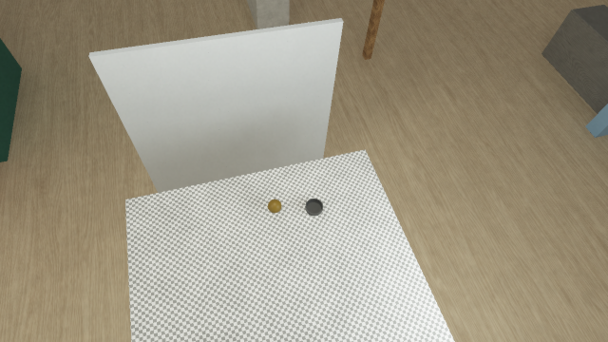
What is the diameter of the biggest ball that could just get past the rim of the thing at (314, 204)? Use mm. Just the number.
49

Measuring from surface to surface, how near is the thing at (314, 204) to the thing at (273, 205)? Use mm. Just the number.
72

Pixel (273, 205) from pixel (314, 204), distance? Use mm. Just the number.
136

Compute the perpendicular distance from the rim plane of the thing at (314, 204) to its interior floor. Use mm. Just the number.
16

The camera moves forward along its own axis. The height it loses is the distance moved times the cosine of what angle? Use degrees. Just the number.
34

